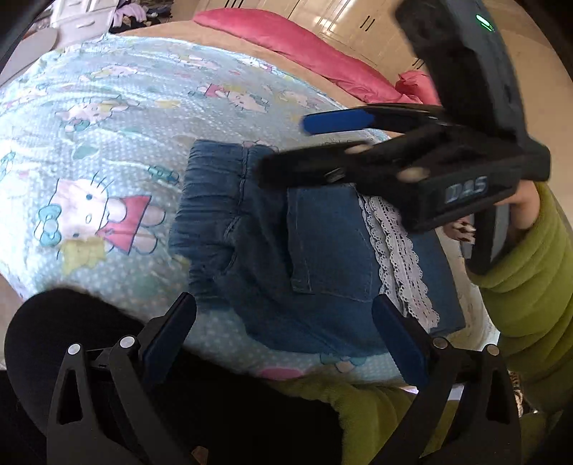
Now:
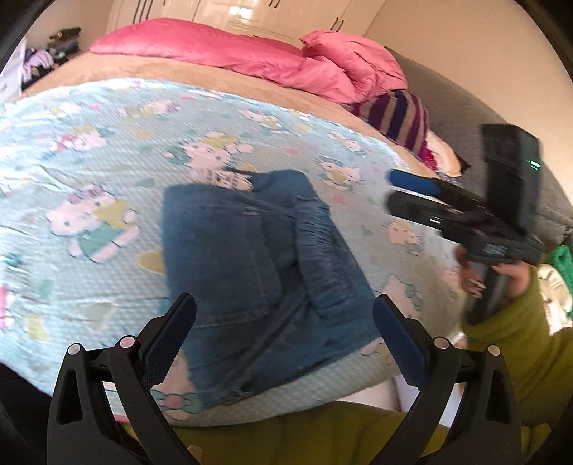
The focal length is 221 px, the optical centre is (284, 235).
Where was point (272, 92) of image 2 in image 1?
hidden
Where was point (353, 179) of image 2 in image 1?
hidden
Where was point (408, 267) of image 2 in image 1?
[469, 292]
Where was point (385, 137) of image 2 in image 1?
hidden
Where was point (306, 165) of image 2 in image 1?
hidden
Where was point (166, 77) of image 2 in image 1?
[288, 72]
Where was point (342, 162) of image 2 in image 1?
hidden
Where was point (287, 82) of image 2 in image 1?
hidden
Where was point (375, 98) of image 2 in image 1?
hidden
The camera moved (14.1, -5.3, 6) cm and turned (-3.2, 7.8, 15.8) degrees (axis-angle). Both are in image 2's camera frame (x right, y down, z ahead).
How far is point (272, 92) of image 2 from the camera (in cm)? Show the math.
Match in image 1: hidden, so can't triangulate
Depth ≈ 60.9 cm
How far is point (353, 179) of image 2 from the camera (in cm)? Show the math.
Match in image 1: hidden, so can't triangulate
Depth ≈ 40.2 cm
